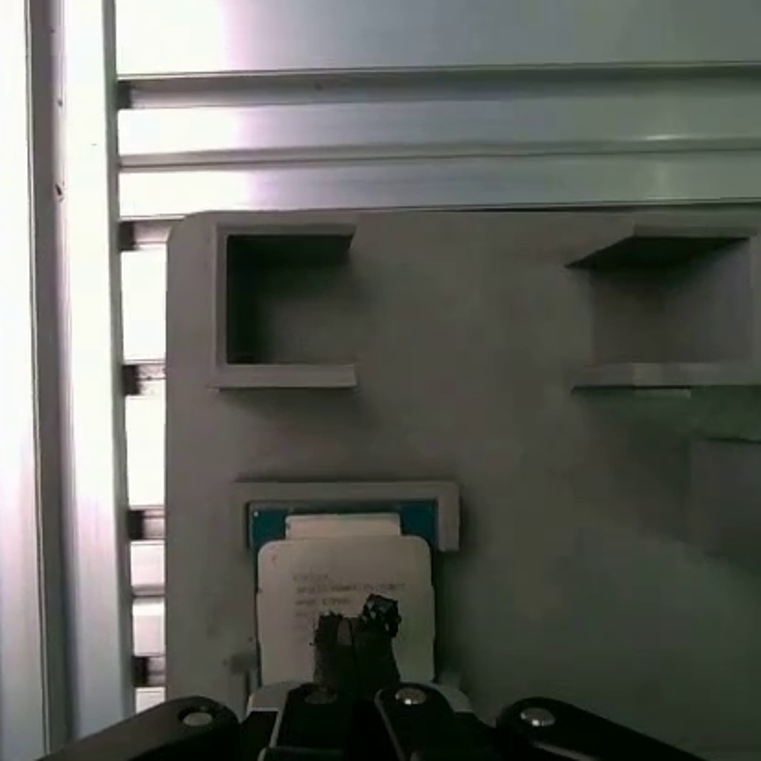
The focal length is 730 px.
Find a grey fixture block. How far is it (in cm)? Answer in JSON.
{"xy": [682, 293], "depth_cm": 18.8}
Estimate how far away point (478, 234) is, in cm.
19.8
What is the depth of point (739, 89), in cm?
20.8
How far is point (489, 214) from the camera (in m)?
0.199
